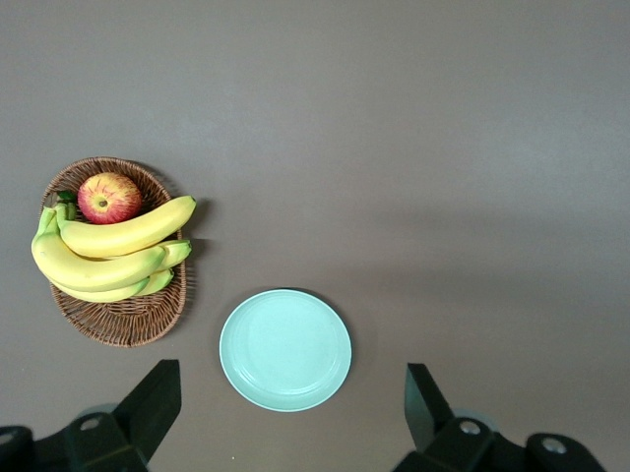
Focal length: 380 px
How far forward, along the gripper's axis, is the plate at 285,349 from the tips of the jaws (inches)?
Roughly 16.4in
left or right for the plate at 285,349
Left
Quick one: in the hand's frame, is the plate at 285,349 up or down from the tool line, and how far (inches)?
Down by 5.7in
